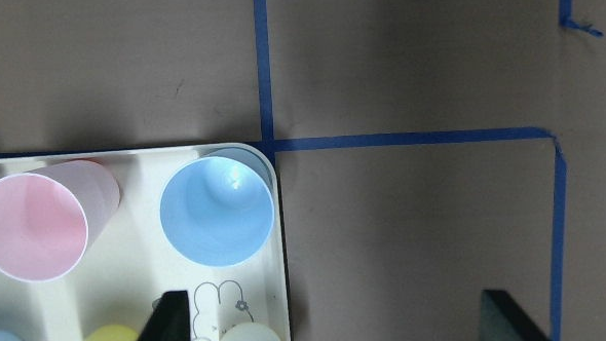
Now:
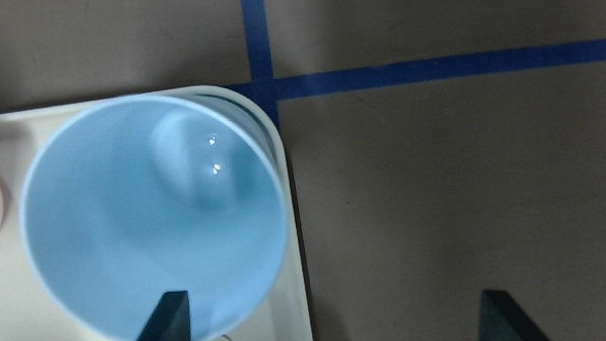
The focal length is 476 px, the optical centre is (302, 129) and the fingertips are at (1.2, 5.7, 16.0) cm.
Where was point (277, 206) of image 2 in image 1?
[270, 210]
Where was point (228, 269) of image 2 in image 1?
[242, 238]
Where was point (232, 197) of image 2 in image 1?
[245, 203]
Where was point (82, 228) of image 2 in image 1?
[176, 213]
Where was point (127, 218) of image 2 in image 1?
[193, 209]
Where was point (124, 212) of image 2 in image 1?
[192, 206]
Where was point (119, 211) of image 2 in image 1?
[190, 206]
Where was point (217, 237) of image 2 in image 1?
[236, 223]
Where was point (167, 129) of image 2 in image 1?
[214, 165]
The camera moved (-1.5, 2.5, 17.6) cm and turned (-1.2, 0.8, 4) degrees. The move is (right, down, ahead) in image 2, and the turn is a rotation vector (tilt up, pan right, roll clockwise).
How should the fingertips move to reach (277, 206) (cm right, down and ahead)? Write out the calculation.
Match in image 1: (270, 210)
Lens distortion: small
Corrected for the turn = (270, 210) rotated by (1.2, -0.8, -4) degrees = (269, 202)
Disparity in x = 269 - 277 = -8 px, too small to triangulate
Depth ≈ 19.1 cm
Right of the camera = (x - centre x) × depth / focal length = (277 - 302) × 19.1 / 476 = -1.0 cm
Down from the camera = (y - centre y) × depth / focal length = (206 - 129) × 19.1 / 476 = 3.1 cm
From the fingertips = (right, down, depth) - fingertips = (-1.0, 3.1, 19.1) - (1.2, 5.7, 16.0) = (-2.2, -2.6, 3.1) cm
Between the fingers? no
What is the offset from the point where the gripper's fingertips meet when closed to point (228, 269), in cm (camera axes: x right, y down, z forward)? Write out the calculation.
Match in image 1: (242, 238)
Lens distortion: small
Corrected for the turn = (242, 238) rotated by (1.2, -0.8, -4) degrees = (243, 232)
Disparity in y = 232 - 269 = -37 px
Pixels from centre = 232 - 129 = 103 px
Depth = (focal length × move down - pixels from centre × move ahead) / disparity = (476 × 2.5 - 103 × 17.6) / (-37) = (1190 - 1812.8) / (-37) = -622.8 / (-37) = 16.8 cm
Right of the camera = (x - centre x) × depth / focal length = (228 - 302) × 16.8 / 476 = -2.6 cm
Down from the camera = (y - centre y) × depth / focal length = (269 - 129) × 16.8 / 476 = 4.9 cm
From the fingertips = (right, down, depth) - fingertips = (-2.6, 4.9, 16.8) - (1.2, 5.7, 16.0) = (-3.8, -0.8, 0.8) cm
Between the fingers? maybe
